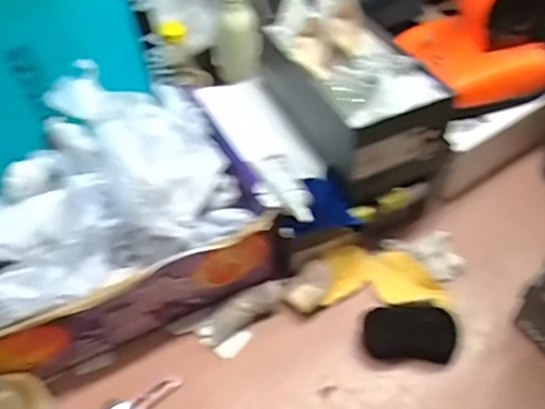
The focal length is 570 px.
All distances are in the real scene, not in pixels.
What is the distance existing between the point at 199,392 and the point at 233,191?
266mm

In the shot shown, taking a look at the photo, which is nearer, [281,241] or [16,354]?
[16,354]

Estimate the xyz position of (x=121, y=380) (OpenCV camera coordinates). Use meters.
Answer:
(-0.191, 0.223, 0.722)

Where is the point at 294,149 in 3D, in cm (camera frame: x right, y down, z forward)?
(3.3, -8.1, 84.7)

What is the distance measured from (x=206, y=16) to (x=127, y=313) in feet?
1.887

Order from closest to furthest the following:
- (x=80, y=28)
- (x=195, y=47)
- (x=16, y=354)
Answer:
1. (x=16, y=354)
2. (x=80, y=28)
3. (x=195, y=47)

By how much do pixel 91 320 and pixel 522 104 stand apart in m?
0.696

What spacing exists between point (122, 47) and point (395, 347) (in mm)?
537

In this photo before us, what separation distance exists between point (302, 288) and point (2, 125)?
452 mm

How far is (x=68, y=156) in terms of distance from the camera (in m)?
0.755

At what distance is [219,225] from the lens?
2.551ft

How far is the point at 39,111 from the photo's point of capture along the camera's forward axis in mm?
760

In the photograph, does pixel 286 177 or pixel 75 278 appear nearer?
pixel 75 278

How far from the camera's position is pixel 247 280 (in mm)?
770

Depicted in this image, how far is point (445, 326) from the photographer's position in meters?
0.725

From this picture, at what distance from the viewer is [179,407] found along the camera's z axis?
700 mm

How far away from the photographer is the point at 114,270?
0.710m

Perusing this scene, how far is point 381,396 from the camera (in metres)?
0.693

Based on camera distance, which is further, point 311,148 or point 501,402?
point 311,148

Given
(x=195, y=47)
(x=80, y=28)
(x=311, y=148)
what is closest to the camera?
(x=80, y=28)

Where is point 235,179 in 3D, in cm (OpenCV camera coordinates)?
(-5.1, -3.4, 79.1)

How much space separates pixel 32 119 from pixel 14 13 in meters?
0.137

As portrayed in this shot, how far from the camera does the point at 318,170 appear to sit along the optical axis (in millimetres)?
831
